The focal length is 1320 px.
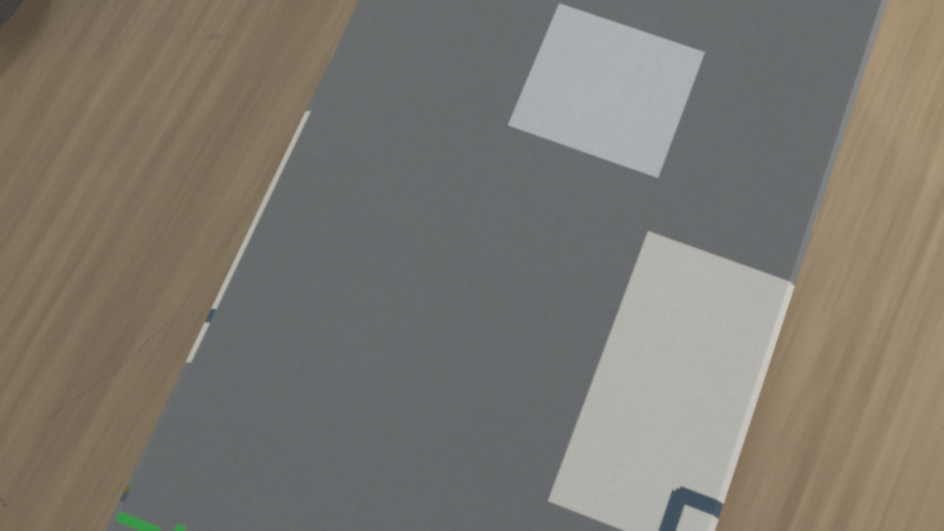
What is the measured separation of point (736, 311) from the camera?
0.470ft

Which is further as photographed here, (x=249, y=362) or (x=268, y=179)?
(x=268, y=179)

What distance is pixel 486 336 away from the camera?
0.467ft

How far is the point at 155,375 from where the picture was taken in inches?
14.95

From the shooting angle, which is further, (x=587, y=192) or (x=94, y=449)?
(x=94, y=449)

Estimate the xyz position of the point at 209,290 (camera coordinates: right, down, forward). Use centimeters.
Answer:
(-7.7, 0.7, 38.8)

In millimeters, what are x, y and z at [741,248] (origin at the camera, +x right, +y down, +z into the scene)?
(30, -2, 146)

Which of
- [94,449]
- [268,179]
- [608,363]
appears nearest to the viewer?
[608,363]

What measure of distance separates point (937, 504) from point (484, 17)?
26.4cm

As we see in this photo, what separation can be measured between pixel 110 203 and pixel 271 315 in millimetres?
270

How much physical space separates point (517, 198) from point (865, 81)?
29.1cm

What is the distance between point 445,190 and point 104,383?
10.09 inches

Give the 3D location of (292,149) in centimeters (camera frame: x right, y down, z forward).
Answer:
(-2.0, -1.3, 15.0)

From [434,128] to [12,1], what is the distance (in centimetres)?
30.8

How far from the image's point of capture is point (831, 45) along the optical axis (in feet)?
0.505

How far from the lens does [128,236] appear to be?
0.394 metres

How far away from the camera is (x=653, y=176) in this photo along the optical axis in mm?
149

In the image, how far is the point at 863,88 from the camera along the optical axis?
409 mm

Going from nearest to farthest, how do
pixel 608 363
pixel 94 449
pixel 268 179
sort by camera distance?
pixel 608 363 < pixel 94 449 < pixel 268 179

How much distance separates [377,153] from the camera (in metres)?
0.150

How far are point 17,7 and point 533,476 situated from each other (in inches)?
13.25

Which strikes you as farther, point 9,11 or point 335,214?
point 9,11

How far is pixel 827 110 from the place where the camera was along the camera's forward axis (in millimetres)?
151
